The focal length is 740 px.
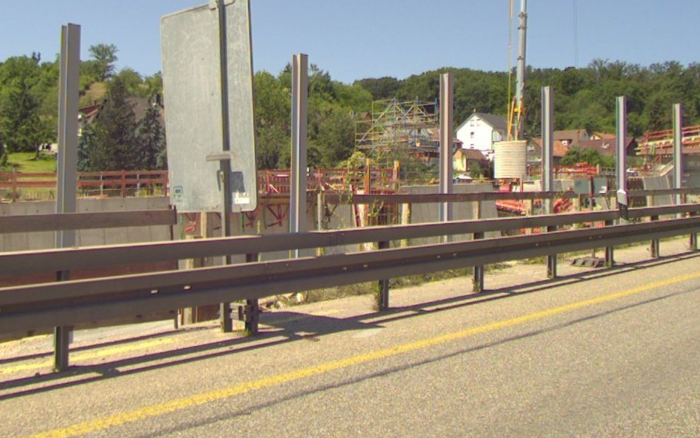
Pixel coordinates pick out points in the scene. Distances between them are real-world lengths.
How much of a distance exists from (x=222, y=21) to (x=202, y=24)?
1.12 ft

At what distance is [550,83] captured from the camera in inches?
865

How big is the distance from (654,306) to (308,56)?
7.79 m

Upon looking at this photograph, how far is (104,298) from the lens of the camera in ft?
109

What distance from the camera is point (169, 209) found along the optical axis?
23.2 ft

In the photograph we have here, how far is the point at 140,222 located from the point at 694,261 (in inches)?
403

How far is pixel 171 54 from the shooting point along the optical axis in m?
7.52

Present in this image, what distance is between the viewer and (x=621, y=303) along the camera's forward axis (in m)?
9.22

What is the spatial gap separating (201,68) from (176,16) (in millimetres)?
639

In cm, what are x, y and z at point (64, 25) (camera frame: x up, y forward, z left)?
(281, 1062, 430)

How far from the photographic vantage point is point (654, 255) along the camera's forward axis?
570 inches

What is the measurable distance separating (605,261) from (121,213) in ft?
29.3

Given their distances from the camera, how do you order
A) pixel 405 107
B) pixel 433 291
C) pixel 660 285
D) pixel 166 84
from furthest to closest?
pixel 405 107, pixel 660 285, pixel 433 291, pixel 166 84

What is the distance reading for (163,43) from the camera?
24.5 ft

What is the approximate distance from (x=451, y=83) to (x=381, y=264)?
10.9 metres

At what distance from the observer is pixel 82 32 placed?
10.7 m

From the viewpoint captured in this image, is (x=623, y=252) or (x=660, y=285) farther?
(x=623, y=252)

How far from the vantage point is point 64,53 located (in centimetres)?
1063

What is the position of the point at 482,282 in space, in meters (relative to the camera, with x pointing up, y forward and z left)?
(-0.78, 10.12, -1.66)

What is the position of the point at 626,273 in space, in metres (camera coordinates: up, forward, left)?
(-0.74, 11.92, -3.99)

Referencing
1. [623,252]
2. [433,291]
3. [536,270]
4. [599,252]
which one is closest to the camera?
[433,291]

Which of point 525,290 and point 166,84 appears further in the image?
point 525,290
